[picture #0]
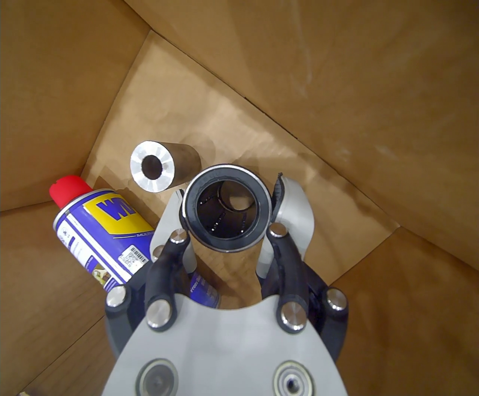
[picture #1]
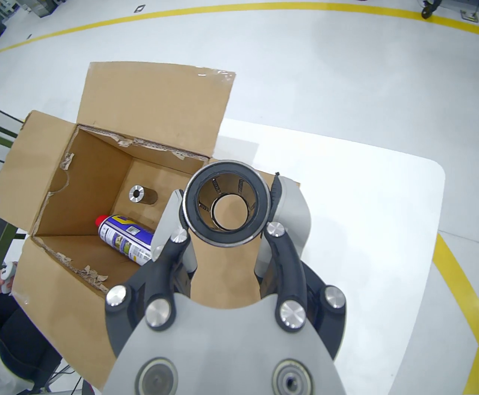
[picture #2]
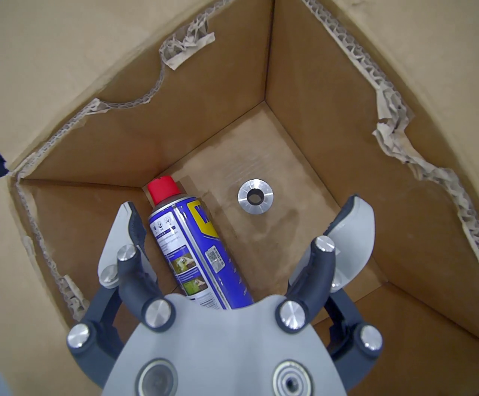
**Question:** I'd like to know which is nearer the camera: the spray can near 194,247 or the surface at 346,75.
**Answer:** The surface at 346,75

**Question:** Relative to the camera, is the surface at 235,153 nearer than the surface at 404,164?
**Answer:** No

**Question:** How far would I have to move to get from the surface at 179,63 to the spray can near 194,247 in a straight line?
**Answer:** Roughly 159 millimeters

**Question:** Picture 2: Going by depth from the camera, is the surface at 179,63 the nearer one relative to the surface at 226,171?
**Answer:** Yes

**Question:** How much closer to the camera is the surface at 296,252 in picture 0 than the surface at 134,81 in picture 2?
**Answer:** 36 millimeters

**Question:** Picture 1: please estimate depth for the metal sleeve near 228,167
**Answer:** Roughly 107 millimeters

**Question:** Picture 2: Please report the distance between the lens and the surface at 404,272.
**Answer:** Roughly 165 millimeters

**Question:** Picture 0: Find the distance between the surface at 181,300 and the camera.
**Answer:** Roughly 64 millimeters

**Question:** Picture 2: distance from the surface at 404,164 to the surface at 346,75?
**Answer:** Roughly 62 millimeters

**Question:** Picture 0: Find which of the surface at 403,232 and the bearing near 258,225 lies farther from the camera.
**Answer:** The surface at 403,232

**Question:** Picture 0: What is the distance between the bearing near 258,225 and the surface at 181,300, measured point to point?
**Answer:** Roughly 49 millimeters

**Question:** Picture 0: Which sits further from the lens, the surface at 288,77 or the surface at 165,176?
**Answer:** The surface at 165,176

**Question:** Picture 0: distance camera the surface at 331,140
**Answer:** Roughly 90 millimeters

